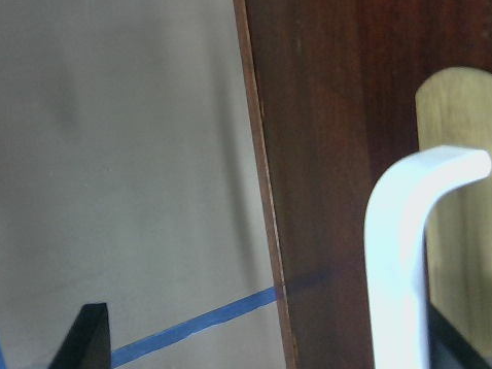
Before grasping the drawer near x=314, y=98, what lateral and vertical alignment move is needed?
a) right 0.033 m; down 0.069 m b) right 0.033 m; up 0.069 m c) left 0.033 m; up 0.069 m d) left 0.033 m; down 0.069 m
b
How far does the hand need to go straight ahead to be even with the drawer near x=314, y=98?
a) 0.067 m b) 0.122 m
a
